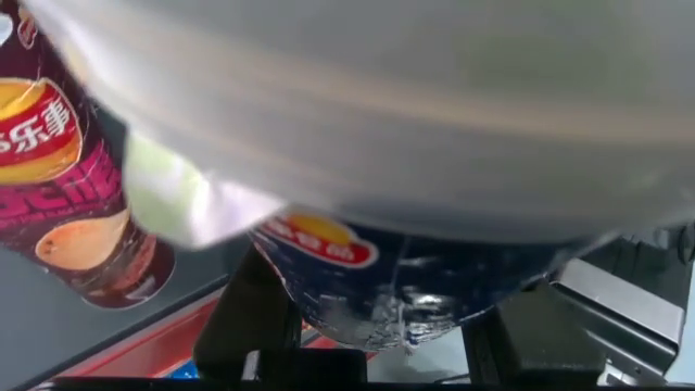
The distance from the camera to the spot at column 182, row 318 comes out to 237 mm.
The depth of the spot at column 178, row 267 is 250 mm.
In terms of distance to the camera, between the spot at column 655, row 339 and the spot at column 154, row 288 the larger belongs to the spot at column 655, row 339.
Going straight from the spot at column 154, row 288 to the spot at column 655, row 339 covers 507 mm.
